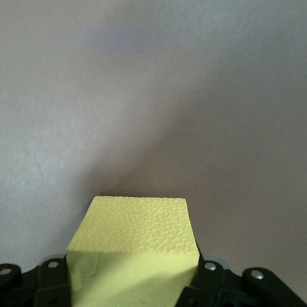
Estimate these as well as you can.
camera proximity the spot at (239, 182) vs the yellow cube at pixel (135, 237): The yellow cube at pixel (135, 237).
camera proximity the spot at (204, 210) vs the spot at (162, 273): The spot at (162, 273).
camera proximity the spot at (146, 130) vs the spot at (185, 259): The spot at (185, 259).
